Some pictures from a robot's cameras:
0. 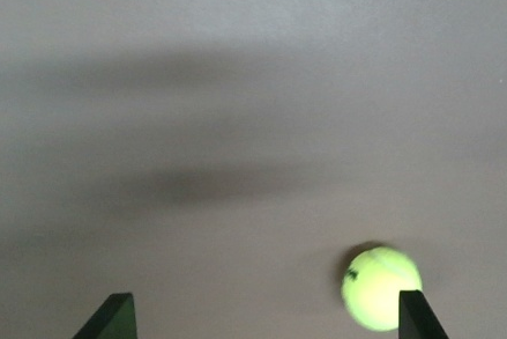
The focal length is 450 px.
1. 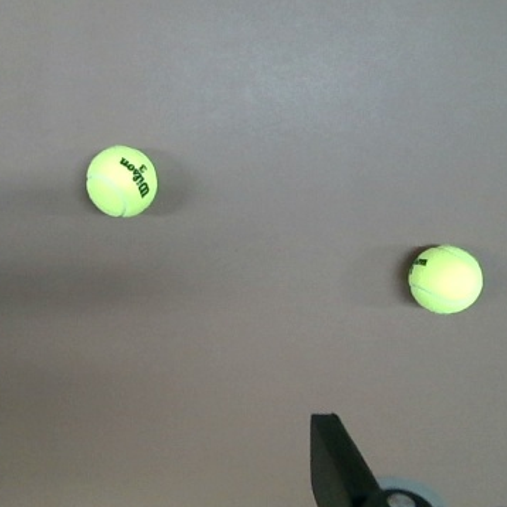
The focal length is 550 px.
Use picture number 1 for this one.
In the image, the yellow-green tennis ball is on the left.
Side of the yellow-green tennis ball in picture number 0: right.
